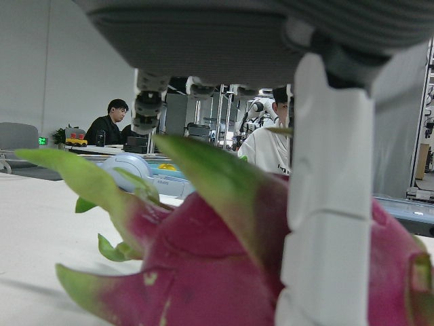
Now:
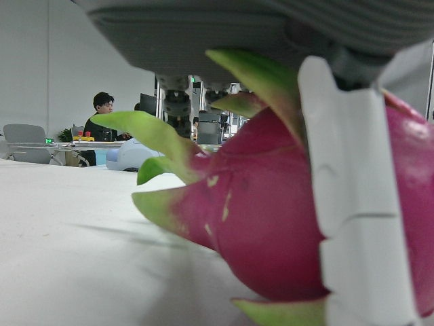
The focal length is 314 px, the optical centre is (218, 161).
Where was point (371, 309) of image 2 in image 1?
out of view
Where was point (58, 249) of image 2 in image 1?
[13, 293]
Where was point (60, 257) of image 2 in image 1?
[12, 303]
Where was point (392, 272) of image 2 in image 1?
out of view
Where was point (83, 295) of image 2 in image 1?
out of view
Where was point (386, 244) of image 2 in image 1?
out of view
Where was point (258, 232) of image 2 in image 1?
out of view
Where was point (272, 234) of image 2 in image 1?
out of view
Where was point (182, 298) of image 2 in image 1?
out of view
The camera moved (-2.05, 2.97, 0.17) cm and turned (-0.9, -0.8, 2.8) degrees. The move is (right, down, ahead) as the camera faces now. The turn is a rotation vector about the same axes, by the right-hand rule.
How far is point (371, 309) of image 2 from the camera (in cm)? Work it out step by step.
Match in image 1: out of view, so can't triangulate
Depth ~ 5.7 cm
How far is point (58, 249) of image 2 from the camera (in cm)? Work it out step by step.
Match in image 1: (13, 293)
Lens distortion: small
With the camera's turn undone = (13, 293) rotated by (0.9, 0.8, -2.8) degrees = (27, 296)
Parallax in y = 296 - 249 = 47 px
Pixels from centre = 296 - 161 = 135 px
Depth = (focal length * move down - pixels from centre * move ahead) / parallax = (314 * 2.97 - 135 * 0.17) / 47 = (932.58 - 22.95) / 47 = 909.63 / 47 = 19.4 cm
